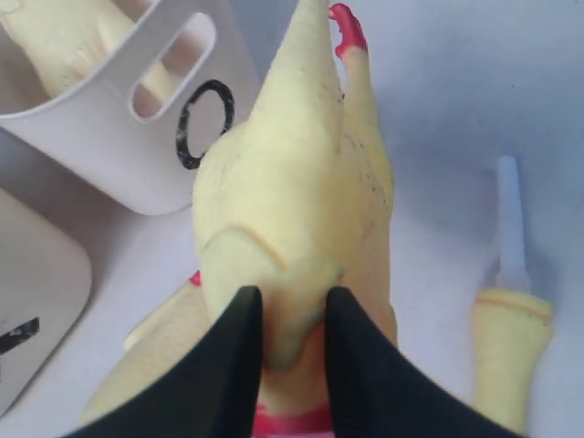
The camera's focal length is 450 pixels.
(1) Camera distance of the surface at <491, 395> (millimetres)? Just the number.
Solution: 225
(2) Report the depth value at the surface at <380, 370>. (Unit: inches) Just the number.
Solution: 2.9
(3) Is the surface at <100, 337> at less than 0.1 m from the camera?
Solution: no
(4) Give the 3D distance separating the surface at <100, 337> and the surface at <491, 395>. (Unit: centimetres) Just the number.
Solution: 25.3
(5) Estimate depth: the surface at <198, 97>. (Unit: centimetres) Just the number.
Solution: 29.6
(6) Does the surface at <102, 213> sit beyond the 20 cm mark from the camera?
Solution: yes
